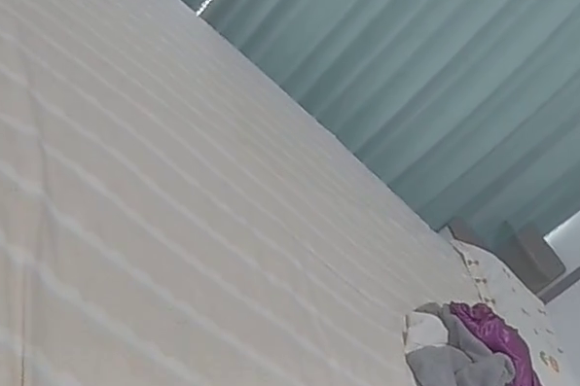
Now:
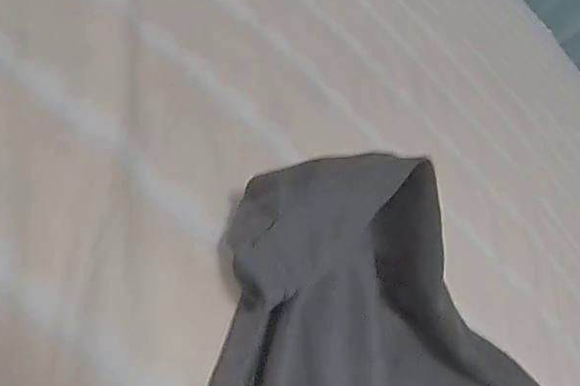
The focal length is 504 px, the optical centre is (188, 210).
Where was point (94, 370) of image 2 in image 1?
[44, 275]
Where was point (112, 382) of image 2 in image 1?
[52, 280]
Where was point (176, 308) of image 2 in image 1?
[76, 258]
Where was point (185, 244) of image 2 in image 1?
[77, 234]
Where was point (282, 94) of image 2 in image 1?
[120, 175]
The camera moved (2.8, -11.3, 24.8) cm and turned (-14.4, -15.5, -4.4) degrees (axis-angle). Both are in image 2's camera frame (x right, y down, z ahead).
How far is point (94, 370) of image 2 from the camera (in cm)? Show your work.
In image 1: (44, 275)
Lens distortion: small
With the camera's turn undone = (44, 275) rotated by (14.4, 15.5, 4.4) degrees = (185, 141)
Disparity in y = 141 − 370 = -229 px
Pixels from centre = 141 − 210 = -69 px
Depth = (focal length × move down − pixels from centre × move ahead) ÷ disparity = (504 × (-11.3) − (-69) × 24.8) ÷ (-229) = (-5695.2 − (-1711.2)) ÷ (-229) = -3984 ÷ (-229) = 17.4 cm
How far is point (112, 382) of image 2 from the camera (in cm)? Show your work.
In image 1: (52, 280)
Lens distortion: too large to triangulate
Depth by eye ≈ 17.2 cm
